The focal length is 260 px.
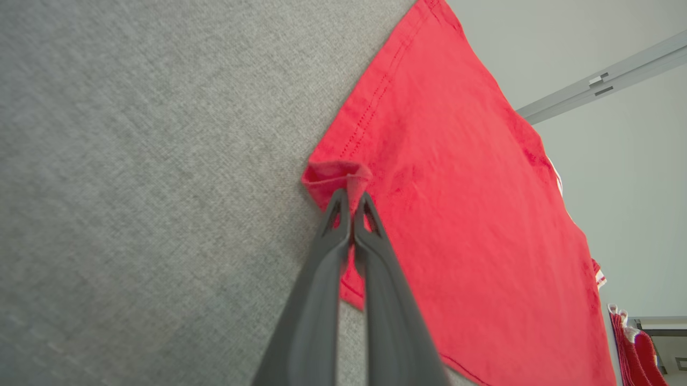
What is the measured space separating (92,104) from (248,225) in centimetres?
6.3

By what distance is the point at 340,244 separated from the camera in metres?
0.077

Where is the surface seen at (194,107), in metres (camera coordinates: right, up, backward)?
(-0.055, 0.028, -0.096)

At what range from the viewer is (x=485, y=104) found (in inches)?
10.19

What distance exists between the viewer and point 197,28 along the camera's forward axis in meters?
0.103

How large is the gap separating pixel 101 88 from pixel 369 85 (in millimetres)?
118

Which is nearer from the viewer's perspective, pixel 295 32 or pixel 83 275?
pixel 83 275

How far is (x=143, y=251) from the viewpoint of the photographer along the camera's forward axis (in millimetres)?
80

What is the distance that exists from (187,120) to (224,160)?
19 mm

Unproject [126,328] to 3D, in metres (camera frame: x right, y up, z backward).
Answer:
(-0.064, -0.043, -0.074)

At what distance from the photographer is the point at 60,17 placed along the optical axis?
0.256 ft

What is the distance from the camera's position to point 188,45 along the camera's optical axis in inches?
3.90

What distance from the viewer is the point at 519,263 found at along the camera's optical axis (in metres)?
0.198

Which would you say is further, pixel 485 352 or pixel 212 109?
pixel 485 352

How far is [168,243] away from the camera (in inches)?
3.30

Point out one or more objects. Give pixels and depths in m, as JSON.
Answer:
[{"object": "red cloth", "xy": [456, 188], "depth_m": 0.175}]

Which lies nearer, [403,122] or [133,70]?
[133,70]

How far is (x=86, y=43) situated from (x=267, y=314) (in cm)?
11.0
